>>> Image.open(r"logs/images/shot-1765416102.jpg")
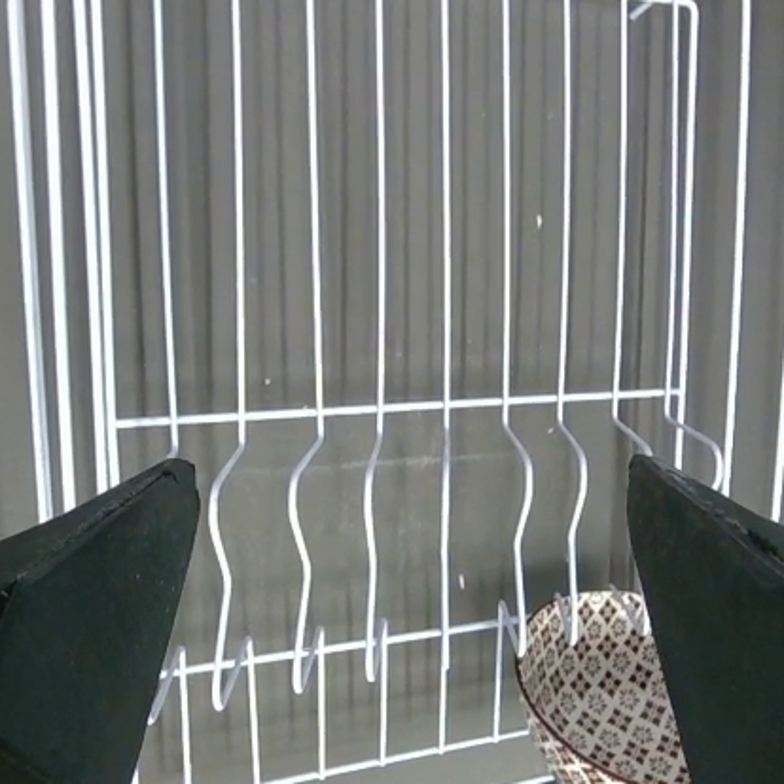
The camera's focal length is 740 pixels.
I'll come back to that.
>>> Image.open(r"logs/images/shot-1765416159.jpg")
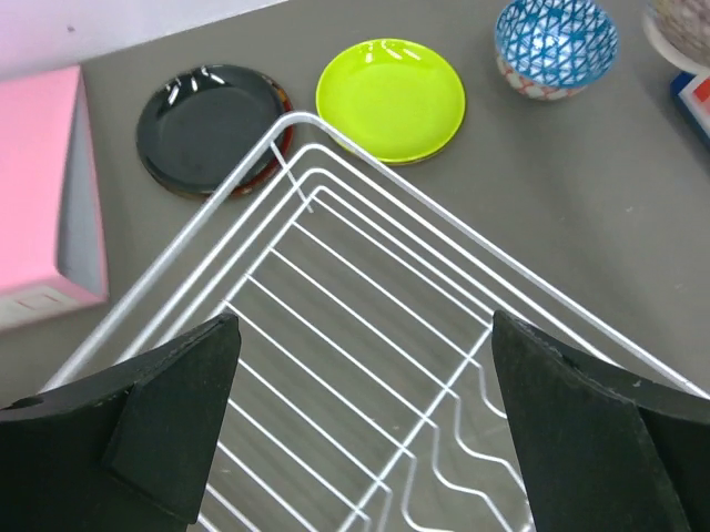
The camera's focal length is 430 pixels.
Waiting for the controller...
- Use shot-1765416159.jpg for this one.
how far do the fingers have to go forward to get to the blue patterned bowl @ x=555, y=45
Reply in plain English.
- The forward offset of the blue patterned bowl @ x=555, y=45 from the gripper's fingertips along the gripper's axis is 15.4 in.
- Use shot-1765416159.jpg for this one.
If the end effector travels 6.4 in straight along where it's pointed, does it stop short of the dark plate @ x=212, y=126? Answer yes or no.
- Yes
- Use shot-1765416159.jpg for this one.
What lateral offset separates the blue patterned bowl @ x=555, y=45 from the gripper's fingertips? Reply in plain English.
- To line the gripper up with the blue patterned bowl @ x=555, y=45, it needs to move 7.9 in to the right.
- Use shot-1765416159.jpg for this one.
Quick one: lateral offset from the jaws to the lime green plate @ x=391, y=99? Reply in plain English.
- I need to move sideways to line up with the lime green plate @ x=391, y=99, and the move is 1.1 in to the right.
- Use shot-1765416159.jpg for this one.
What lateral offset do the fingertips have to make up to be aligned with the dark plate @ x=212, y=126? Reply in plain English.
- Laterally, the dark plate @ x=212, y=126 lies away from the gripper tips by 6.2 in to the left.
